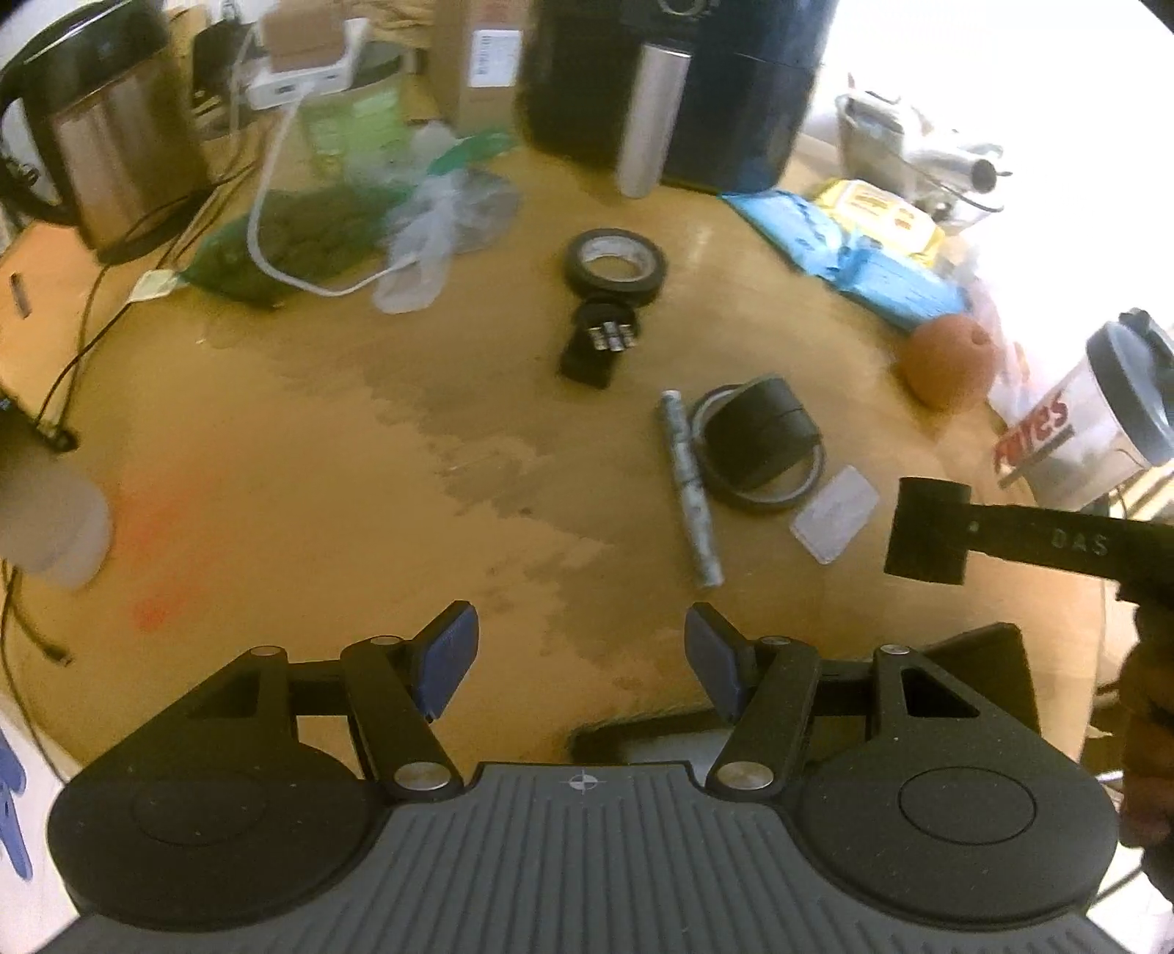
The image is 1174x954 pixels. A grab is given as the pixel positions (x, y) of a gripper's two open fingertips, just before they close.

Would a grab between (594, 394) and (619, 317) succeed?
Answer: Yes

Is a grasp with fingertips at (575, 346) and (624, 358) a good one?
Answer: No

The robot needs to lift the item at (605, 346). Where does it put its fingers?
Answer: [[550, 342], [648, 363]]

